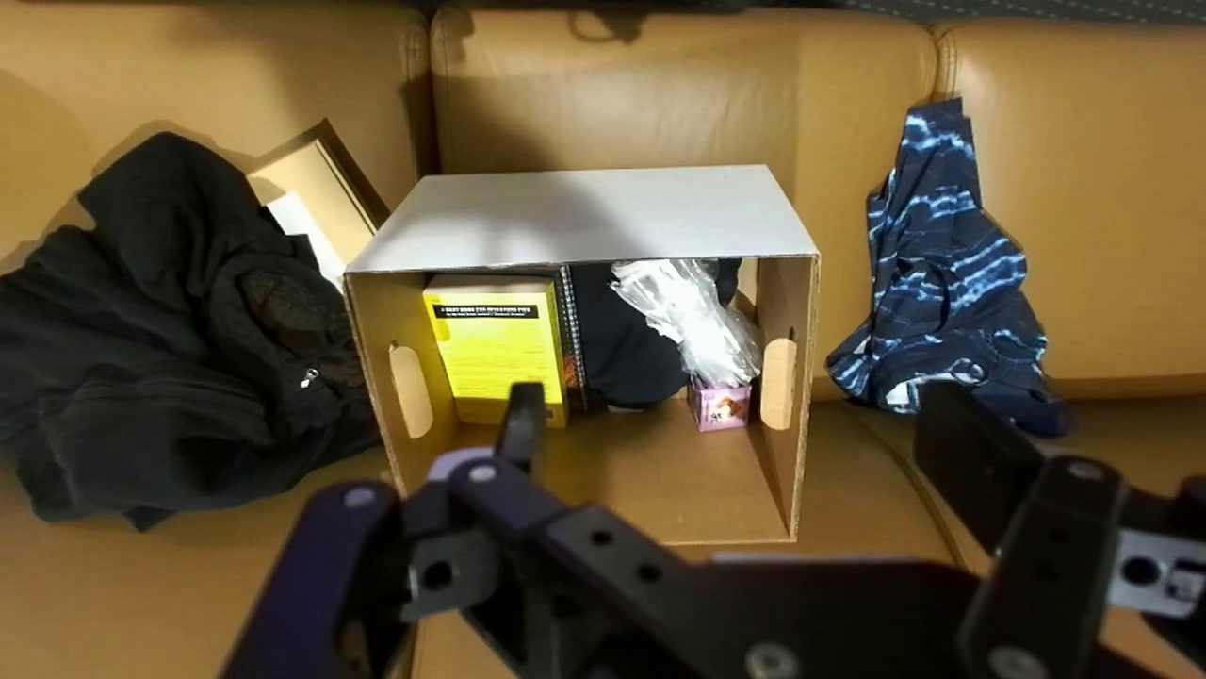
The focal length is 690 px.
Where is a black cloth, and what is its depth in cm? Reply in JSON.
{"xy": [189, 358], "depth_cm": 70.3}
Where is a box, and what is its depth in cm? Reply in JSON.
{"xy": [576, 217], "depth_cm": 66.0}
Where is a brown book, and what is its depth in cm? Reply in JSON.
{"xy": [315, 194], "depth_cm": 74.2}
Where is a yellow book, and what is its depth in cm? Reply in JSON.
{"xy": [495, 358], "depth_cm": 80.0}
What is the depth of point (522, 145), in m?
0.782
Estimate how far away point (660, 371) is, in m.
0.851
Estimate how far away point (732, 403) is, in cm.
83.2
